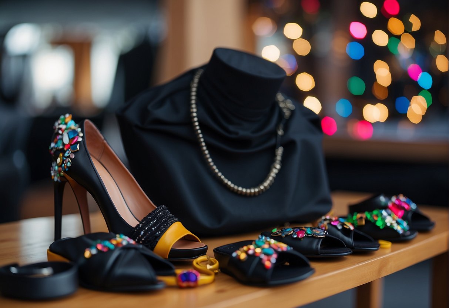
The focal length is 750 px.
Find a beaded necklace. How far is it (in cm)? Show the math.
Location: (209, 160)
Edge pixels: (190, 86), (274, 177)
Size in pixels = √((274 - 190)² + (177 - 86)²) = 124 px
Real size ≈ 17.5 cm
Depth = focal length × real size / size in pixels = 750 × 17.5 / 124 = 105.8 cm
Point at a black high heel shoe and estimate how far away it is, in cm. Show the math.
Location: (113, 192)
Edge pixels: (52, 139), (193, 258)
Size in pixels = √((193 - 52)² + (258 - 139)²) = 185 px
Real size ≈ 23.3 cm
Depth = focal length × real size / size in pixels = 750 × 23.3 / 185 = 94.5 cm
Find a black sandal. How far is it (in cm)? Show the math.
Location: (111, 262)
Edge pixels: (49, 248), (174, 274)
Size in pixels = √((174 - 49)² + (274 - 248)²) = 128 px
Real size ≈ 13.4 cm
Depth = focal length × real size / size in pixels = 750 × 13.4 / 128 = 78.5 cm
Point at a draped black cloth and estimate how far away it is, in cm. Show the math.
Location: (228, 145)
Edge pixels: (120, 109), (328, 190)
Size in pixels = √((328 - 120)² + (190 - 109)²) = 223 px
Real size ≈ 31.1 cm
Depth = focal length × real size / size in pixels = 750 × 31.1 / 223 = 104.6 cm
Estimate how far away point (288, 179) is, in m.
1.084
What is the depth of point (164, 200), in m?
1.019
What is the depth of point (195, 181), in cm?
102.8
